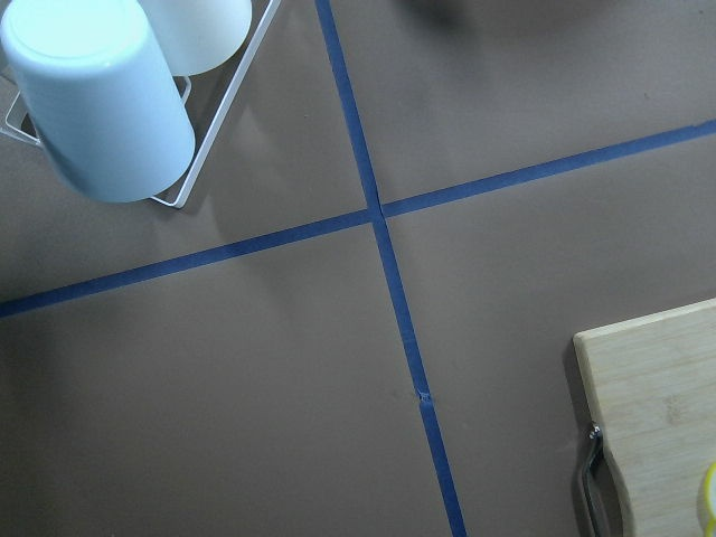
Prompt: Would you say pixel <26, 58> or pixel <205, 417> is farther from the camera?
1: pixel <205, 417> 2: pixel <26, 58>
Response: 1

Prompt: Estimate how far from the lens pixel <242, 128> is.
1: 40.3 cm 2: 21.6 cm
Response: 1

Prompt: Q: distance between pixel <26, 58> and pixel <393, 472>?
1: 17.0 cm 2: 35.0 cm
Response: 2

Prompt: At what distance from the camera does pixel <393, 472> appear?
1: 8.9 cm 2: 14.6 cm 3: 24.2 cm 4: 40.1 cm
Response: 4

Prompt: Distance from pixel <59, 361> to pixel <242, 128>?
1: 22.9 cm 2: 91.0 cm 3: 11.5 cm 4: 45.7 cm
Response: 1

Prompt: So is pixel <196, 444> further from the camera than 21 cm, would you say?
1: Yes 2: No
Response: 1

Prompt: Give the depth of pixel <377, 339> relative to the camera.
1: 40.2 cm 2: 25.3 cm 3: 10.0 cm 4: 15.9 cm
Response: 1

